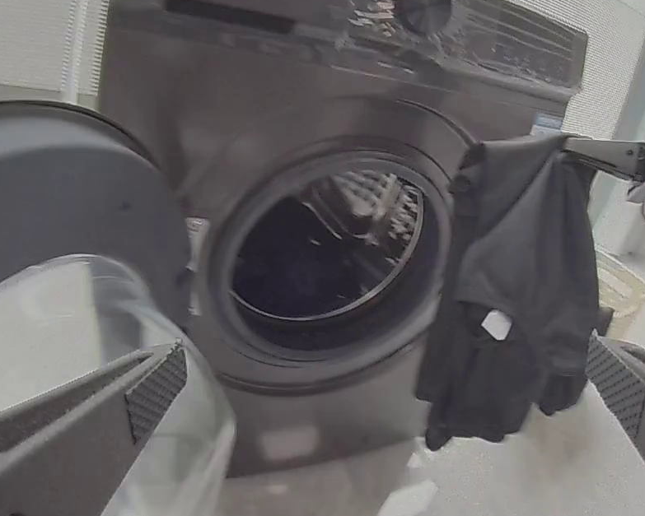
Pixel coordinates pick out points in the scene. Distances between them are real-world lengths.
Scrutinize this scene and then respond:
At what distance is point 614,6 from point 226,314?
189.1 cm

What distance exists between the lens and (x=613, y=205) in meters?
1.804

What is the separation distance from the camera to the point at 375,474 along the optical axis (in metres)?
0.818

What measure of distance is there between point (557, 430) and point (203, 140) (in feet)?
3.367

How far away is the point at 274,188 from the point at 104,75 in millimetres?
201

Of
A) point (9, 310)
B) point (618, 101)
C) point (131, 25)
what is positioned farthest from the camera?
point (618, 101)

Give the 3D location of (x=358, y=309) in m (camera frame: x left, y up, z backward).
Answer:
(-0.056, -0.081, -0.691)

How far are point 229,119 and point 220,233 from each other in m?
0.129

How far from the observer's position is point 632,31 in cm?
143.1

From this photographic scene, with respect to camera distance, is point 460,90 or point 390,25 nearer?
point 390,25

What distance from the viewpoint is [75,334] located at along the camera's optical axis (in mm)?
247

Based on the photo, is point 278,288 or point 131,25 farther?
point 278,288

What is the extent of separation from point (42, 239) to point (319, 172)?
295 millimetres

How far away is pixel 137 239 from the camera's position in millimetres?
306

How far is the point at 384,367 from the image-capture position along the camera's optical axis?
0.694m

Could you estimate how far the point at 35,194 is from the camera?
19.1 centimetres

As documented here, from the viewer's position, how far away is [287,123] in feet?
1.352

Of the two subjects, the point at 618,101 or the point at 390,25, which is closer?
the point at 390,25

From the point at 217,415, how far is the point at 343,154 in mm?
281

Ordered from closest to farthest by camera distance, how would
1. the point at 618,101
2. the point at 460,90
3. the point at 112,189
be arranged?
the point at 112,189
the point at 460,90
the point at 618,101

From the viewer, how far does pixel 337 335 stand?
25.93 inches

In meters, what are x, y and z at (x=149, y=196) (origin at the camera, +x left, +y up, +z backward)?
(0.125, 0.040, -0.301)

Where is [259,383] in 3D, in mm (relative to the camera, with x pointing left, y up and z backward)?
(89, -178, -622)
